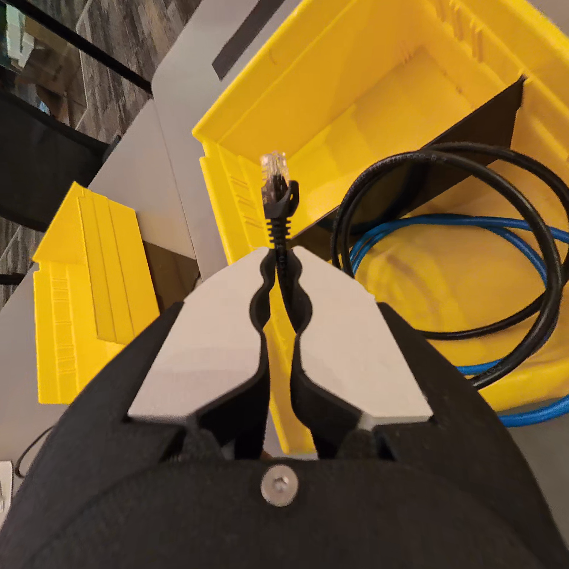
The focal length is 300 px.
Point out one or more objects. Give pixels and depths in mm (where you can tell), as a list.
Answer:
- black ethernet cord (563, 226)
- large yellow bin (332, 42): 241 mm
- grey table (179, 155): 482 mm
- clear plug (274, 169)
- black divider (469, 132): 179 mm
- smaller yellow bin (93, 288): 403 mm

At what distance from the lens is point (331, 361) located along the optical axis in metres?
0.075

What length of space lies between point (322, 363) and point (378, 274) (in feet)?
0.682

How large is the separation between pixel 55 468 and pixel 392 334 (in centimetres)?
7.8

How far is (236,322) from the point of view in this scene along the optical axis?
8.7cm

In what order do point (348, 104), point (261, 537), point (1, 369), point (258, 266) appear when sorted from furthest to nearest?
point (1, 369) → point (348, 104) → point (258, 266) → point (261, 537)

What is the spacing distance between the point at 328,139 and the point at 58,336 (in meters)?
0.549

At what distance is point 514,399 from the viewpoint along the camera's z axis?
166mm

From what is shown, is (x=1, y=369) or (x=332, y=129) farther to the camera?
(x=1, y=369)

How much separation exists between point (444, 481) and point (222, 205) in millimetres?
241

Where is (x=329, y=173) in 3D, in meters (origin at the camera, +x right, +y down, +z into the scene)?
(0.046, -0.114, 0.306)

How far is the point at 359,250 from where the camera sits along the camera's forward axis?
0.250 metres

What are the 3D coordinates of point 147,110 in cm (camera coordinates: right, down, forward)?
(-26.1, -33.5, 56.9)

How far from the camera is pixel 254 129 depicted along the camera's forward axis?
292 millimetres

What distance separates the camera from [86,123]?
262.2 centimetres

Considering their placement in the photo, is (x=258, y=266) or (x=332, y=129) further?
(x=332, y=129)

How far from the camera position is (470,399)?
0.067 m

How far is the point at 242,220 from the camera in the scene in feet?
0.875
